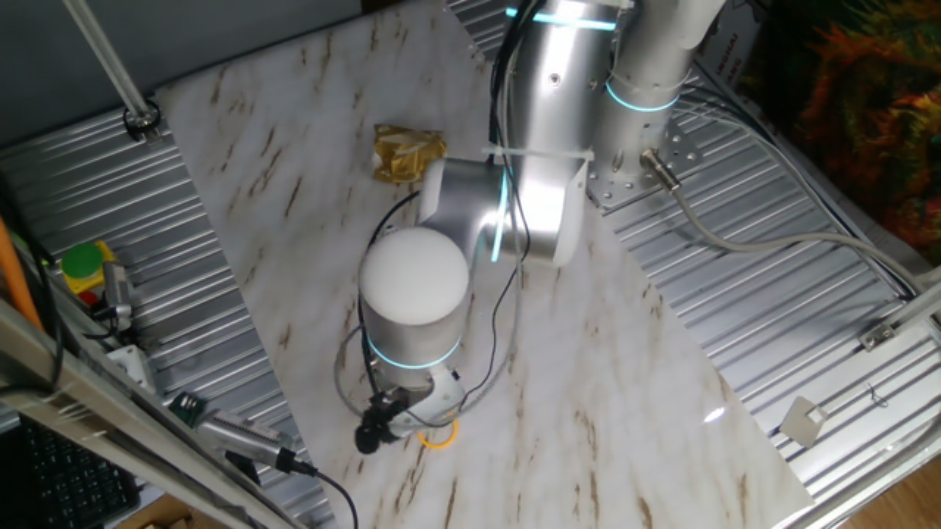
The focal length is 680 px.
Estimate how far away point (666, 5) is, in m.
0.903
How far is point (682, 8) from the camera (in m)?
0.890
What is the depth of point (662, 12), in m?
0.920
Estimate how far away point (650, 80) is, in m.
1.029
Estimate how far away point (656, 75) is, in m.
1.020
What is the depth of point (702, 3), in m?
0.889
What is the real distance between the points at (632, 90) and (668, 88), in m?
0.054
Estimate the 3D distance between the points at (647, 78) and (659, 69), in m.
0.024
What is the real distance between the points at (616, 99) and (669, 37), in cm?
15.7
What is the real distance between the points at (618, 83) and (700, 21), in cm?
16.7
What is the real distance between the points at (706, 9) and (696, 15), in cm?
2.0
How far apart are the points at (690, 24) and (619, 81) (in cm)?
16.1
